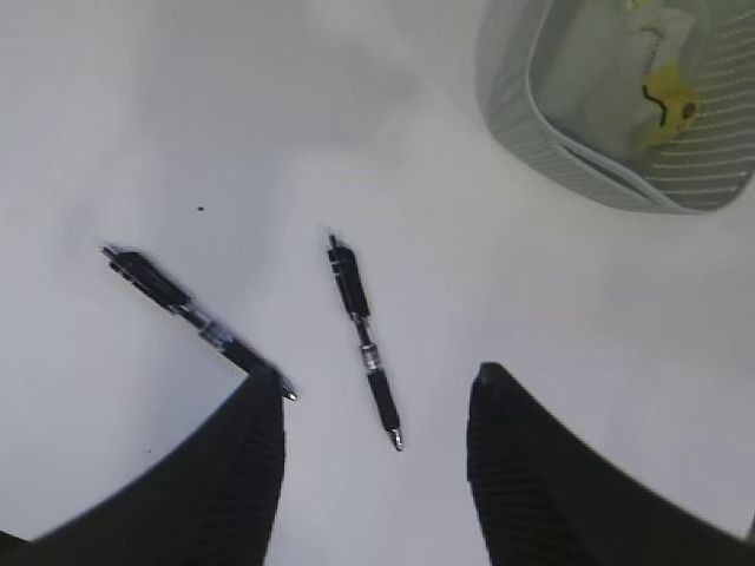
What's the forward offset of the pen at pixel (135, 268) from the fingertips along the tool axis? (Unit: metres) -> 0.215 metres.
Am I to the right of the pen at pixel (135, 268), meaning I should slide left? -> Yes.
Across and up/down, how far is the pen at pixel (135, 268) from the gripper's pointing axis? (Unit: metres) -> Left by 0.137 metres / down by 0.073 metres.
